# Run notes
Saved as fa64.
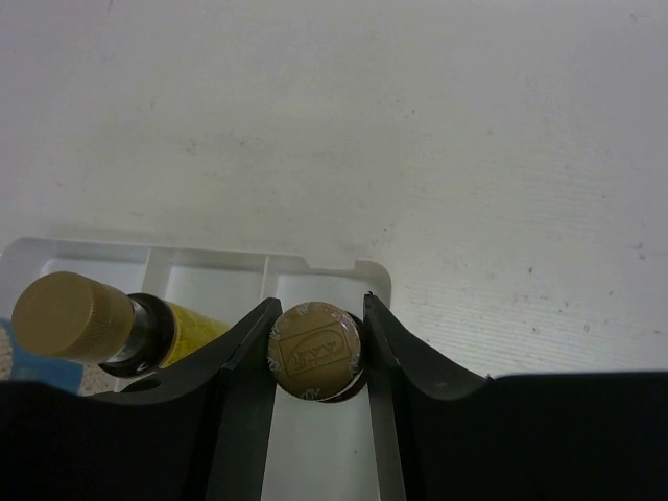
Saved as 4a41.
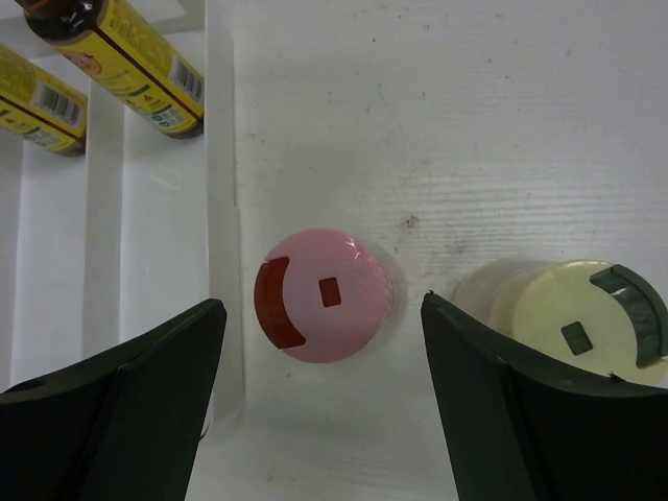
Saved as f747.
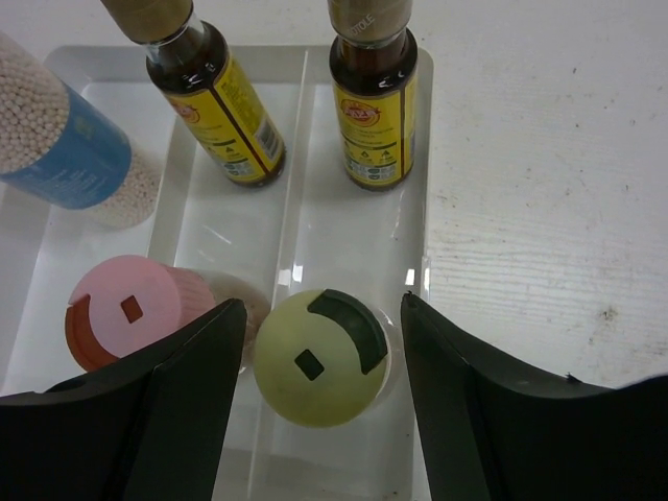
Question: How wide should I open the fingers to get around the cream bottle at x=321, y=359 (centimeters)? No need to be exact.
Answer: 5 cm

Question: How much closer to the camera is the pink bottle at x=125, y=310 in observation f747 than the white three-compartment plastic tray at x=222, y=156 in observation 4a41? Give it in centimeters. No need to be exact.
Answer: 10 cm

